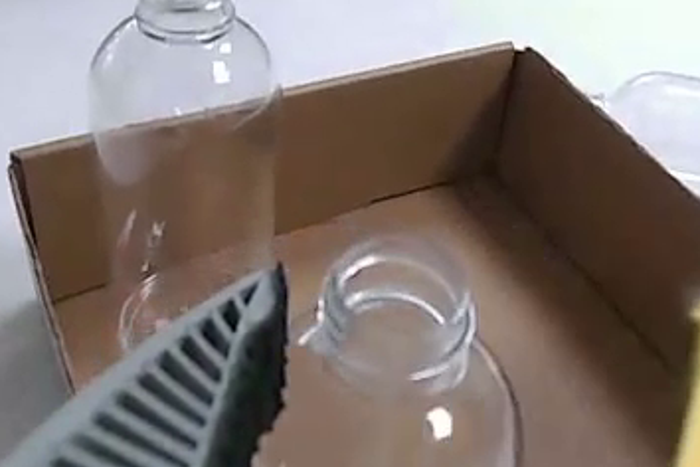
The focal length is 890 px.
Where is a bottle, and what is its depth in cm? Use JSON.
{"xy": [184, 95], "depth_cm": 17.4}
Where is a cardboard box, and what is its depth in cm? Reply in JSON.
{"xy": [475, 149], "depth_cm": 28.9}
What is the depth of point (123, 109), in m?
0.178
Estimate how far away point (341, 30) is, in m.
0.373
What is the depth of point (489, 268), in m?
0.270
